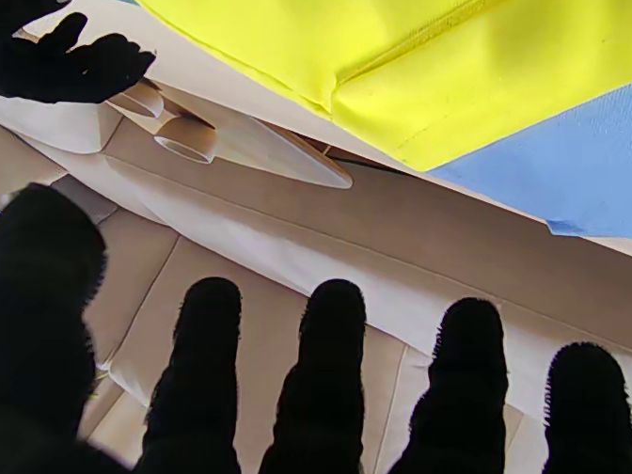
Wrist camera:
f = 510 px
The point at (303, 152) appears at a camera distance of 67.0cm.
From the lens, the point at (237, 101) is about 63.3cm away.
The point at (6, 62) sits 37.4cm from the camera.
Checking the point at (344, 224) against the point at (617, 20), the farther from the camera turns out to be the point at (344, 224).
Measured from the camera, the point at (271, 392) is 62.1cm away.
A string stretched from the point at (303, 152) to the point at (161, 319) would measure 29.6cm.
